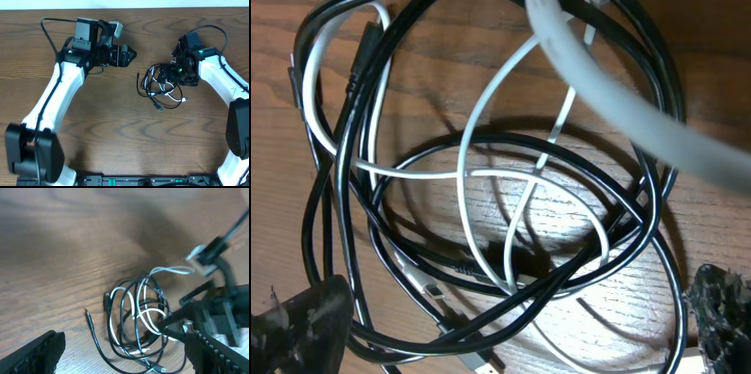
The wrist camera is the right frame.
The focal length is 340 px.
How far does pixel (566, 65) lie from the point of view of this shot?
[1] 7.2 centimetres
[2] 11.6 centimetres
2
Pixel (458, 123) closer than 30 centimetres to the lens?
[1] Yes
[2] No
1
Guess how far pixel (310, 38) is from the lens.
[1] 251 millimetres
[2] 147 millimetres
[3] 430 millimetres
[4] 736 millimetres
2
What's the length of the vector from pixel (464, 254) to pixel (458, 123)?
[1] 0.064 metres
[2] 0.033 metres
1
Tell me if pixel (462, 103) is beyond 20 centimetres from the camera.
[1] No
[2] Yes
1
